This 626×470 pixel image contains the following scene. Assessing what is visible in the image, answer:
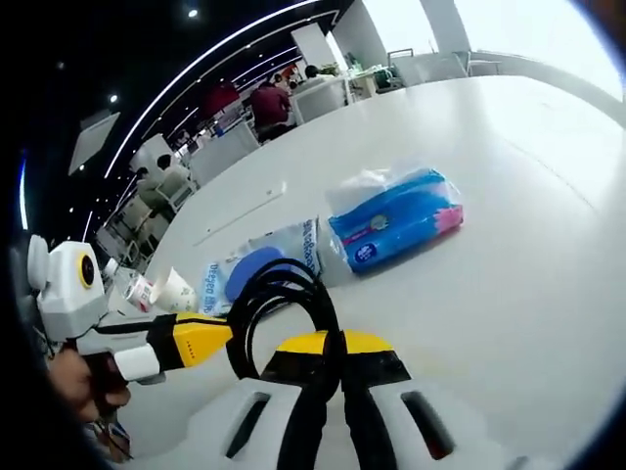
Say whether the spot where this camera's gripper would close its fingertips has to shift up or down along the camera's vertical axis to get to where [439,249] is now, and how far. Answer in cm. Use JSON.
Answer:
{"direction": "up", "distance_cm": 4.4}

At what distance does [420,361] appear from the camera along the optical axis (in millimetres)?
143

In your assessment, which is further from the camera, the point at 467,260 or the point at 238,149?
the point at 238,149

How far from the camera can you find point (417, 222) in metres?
0.20

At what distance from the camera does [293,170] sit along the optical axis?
51.2 cm

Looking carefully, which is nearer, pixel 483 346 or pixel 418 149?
pixel 483 346

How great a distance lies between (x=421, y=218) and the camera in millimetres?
199

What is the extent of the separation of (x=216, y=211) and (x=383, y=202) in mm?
558

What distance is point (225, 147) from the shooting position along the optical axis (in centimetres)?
112.1

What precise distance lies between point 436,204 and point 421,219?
0.03m

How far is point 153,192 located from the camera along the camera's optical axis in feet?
6.74

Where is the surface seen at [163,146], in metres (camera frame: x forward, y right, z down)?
(3.341, -3.860, -2.166)

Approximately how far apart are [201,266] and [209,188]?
25.55 inches

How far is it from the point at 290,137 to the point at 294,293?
2.720ft

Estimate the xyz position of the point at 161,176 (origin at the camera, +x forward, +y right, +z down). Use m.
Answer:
(1.957, -2.166, -0.806)

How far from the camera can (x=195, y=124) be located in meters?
3.45

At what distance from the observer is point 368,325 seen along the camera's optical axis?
187 mm

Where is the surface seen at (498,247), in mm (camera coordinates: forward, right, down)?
(173, 190, 10)

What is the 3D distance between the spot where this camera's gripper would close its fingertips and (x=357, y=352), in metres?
0.04

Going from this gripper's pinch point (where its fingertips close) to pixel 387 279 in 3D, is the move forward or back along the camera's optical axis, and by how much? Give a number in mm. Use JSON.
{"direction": "forward", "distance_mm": 84}

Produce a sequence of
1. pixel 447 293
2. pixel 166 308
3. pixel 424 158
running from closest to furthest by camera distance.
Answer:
1. pixel 447 293
2. pixel 166 308
3. pixel 424 158

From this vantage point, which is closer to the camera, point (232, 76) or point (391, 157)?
point (391, 157)

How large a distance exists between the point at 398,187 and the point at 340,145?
1.190 feet

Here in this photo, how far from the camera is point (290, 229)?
30.9cm

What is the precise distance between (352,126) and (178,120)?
5.24 m

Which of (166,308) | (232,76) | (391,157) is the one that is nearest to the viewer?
(166,308)

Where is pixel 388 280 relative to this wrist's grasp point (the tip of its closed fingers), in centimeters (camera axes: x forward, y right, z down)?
(8.3, 5.3, -1.1)
